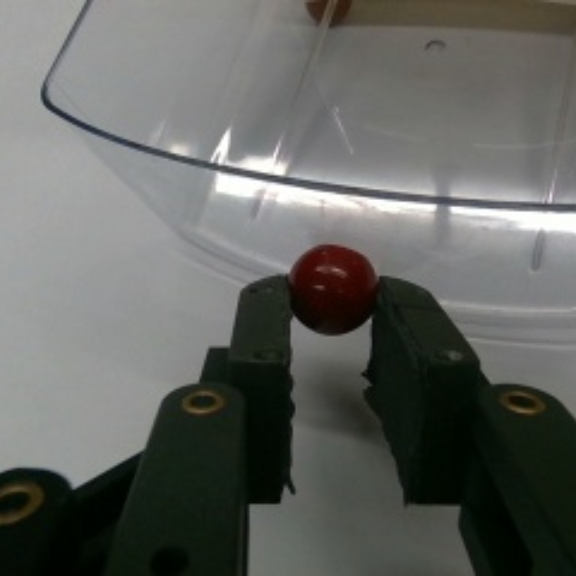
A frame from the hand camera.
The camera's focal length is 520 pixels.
What width must the gripper clear to close on the red knob at (332, 286)? -> Around 0.015 meters across.
camera to the red knob at (332, 286) distance pls -> 0.094 meters from the camera.
